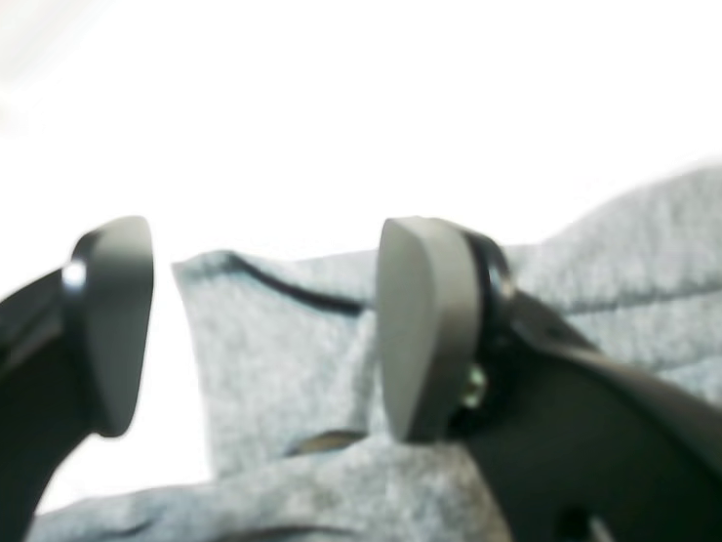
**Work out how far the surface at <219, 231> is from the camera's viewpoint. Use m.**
about 0.253 meters

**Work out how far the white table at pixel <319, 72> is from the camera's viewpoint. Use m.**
about 0.294 meters

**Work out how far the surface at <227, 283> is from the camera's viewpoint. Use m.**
about 0.236 meters

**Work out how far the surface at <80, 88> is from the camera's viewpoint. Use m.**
about 0.331 meters

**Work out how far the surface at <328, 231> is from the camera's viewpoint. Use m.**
about 0.245 meters

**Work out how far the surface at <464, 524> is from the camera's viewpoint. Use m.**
about 0.174 meters

